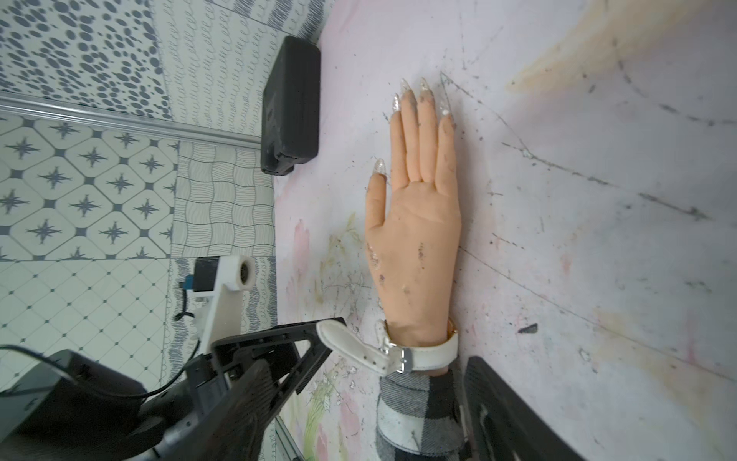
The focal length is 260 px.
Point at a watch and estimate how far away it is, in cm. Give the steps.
Position in the image: (392, 357)
Edges: (329, 347), (458, 347)
Span in the image = 458 - 329 = 129 px
Physical span ≈ 8.6 cm
Distance from the camera = focal length · physical span / span in the image = 260 · 8.6 / 129 = 17.3 cm
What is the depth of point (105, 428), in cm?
16.9
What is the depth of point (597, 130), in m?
0.125
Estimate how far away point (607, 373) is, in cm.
11.9
